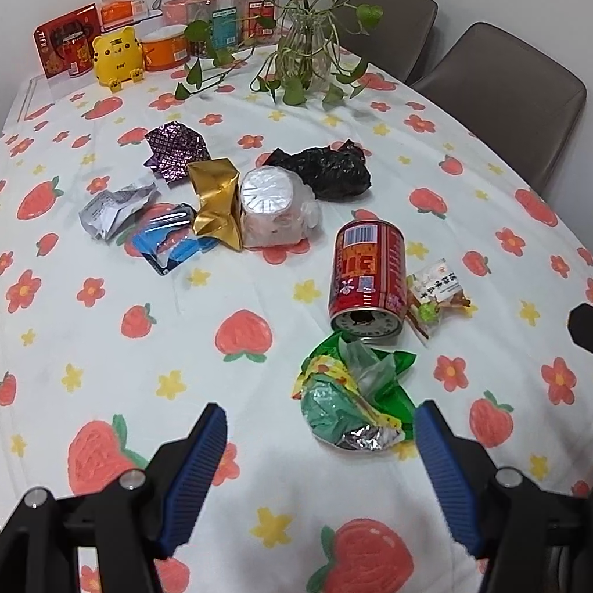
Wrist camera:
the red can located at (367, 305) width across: 6 cm
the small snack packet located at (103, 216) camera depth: 33 cm
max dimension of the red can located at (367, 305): 10 cm
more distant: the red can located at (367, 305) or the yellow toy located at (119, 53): The yellow toy
